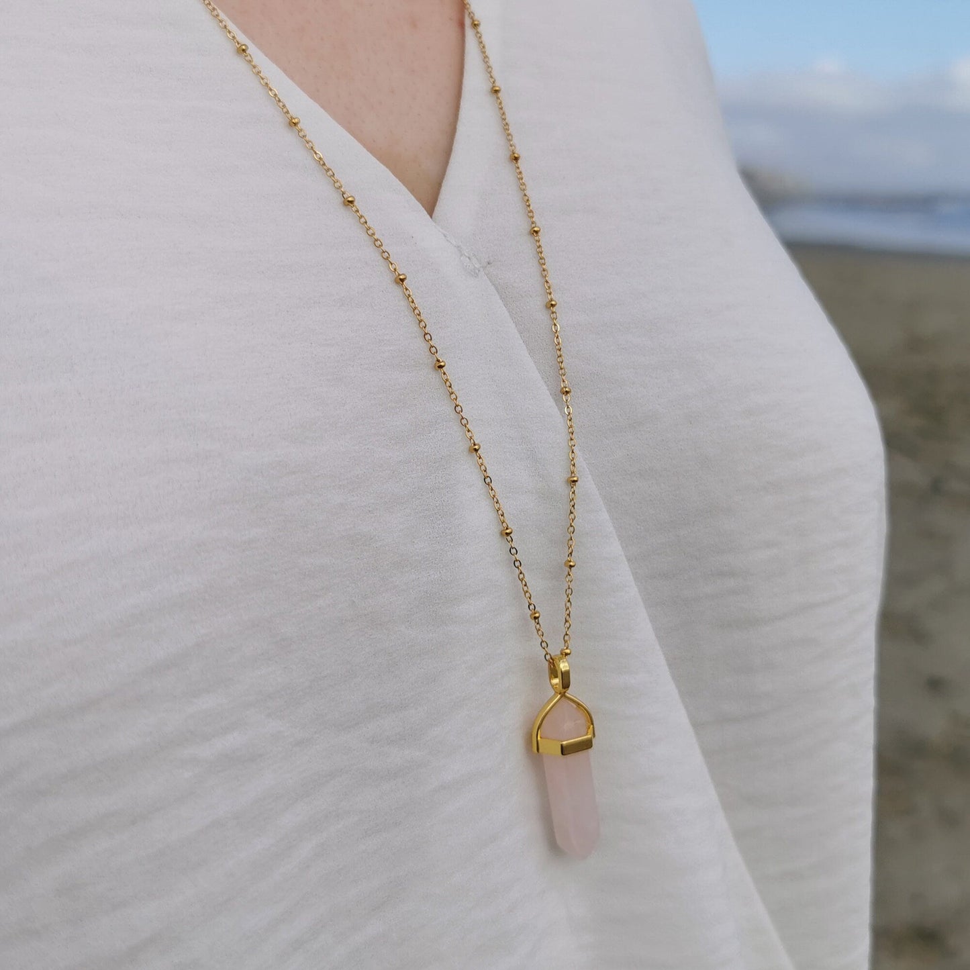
<question>For this image, determine the depth of pixel column 308, row 176. I need it in centimeters. Reply in plain English.</question>
<answer>Around 27.7 cm.</answer>
<question>I want to know how far pixel column 538, row 307 is from the camera. I need it in centimeters. Reply in plain English.</question>
<answer>Somewhere near 30.0 cm.</answer>
<question>The rose quartz pendant is how far from the camera? I need it in centimeters. Reply in plain English.</question>
<answer>About 27.5 cm from the camera.</answer>
<question>Estimate the true distance between pixel column 732, row 399 and the rose quartz pendant @ column 568, row 763. I need it in centimeters. Reply in plain English.</question>
<answer>8.7 cm or so.</answer>
<question>In three-dimensional space, how far apart are pixel column 538, row 307 and pixel column 308, row 176? I need it in centimeters. Reply in plain English.</question>
<answer>Around 5.6 cm.</answer>
<question>Find the distance between pixel column 732, row 399 and the camera. I need it in centimeters. Reply in plain English.</question>
<answer>About 30.7 cm.</answer>
<question>How far does pixel column 426, row 187 lie from the point of view of this shot? I need it in centimeters. Reply in plain English.</question>
<answer>Around 30.7 cm.</answer>
